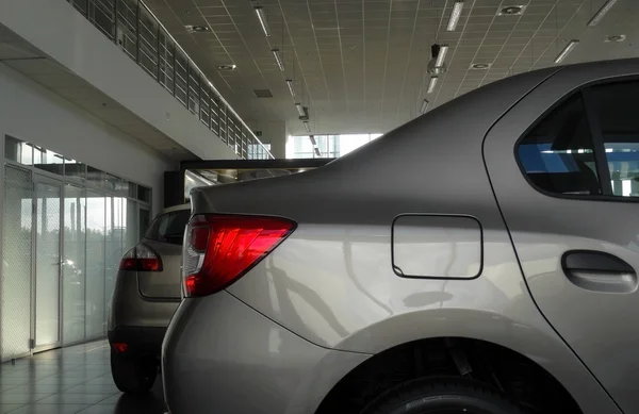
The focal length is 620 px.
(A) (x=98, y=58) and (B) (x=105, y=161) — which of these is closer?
(A) (x=98, y=58)

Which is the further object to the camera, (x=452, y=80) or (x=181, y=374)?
(x=452, y=80)

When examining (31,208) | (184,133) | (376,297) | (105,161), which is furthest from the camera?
(184,133)

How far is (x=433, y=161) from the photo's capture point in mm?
1686

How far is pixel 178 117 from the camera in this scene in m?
13.7

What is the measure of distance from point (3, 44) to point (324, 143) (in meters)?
20.8

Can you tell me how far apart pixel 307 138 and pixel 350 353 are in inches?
1055

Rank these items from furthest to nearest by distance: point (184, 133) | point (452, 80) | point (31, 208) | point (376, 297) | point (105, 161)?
point (452, 80)
point (184, 133)
point (105, 161)
point (31, 208)
point (376, 297)

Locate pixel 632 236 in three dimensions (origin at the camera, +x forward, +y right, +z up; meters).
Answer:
(1.58, 0.79, -0.08)

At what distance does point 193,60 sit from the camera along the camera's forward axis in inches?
654

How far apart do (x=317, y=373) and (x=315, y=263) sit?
268 millimetres

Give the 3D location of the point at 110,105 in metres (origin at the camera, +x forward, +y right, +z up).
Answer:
(10.36, -3.47, 1.68)

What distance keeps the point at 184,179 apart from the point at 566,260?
14.2m

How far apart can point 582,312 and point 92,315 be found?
10700 millimetres

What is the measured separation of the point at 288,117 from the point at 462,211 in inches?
894

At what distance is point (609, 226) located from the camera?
1595 millimetres

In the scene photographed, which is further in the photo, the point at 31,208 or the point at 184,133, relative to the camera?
the point at 184,133

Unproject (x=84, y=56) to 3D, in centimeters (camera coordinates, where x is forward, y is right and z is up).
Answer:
(895, -336, 215)

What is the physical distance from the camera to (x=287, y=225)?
5.31ft

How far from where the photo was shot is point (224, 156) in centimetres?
1853

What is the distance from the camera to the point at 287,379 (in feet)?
5.00

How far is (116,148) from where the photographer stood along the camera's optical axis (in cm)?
1216

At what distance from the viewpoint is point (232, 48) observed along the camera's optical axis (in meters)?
15.7
